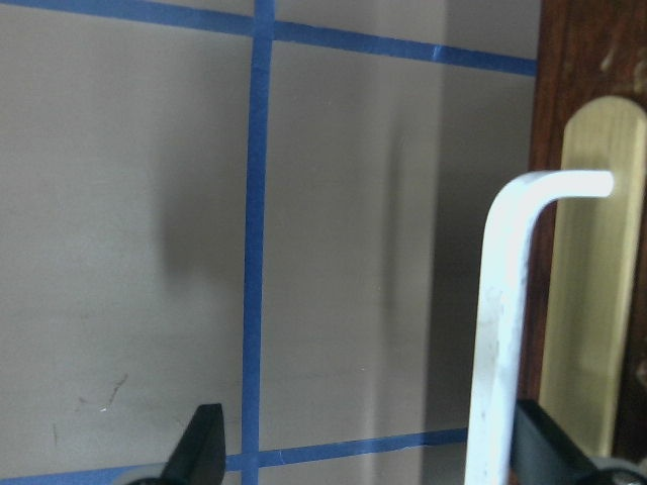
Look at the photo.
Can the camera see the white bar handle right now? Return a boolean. True
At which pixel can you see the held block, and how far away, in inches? I'd need a view that shows the held block, and this one doesn't.
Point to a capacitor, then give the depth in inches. I can't find the capacitor in this picture.
